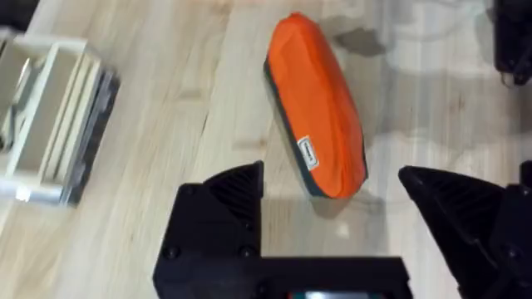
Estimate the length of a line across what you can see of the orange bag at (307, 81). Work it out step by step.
Actual size ≈ 22.5 cm
Endpoints: (285, 19), (348, 197)
Apparent size = √((348 - 285)² + (197 - 19)²) = 189 px
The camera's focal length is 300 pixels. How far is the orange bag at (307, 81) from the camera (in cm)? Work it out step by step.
Depth = focal length × actual size / apparent size = 300 × 22.5 / 189 = 35.7 cm
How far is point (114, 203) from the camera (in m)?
0.40
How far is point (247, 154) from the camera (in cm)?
40.4
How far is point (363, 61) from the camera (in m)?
0.43
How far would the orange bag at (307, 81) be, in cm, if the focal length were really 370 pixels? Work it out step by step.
Depth = focal length × actual size / apparent size = 370 × 22.5 / 189 = 44.0 cm
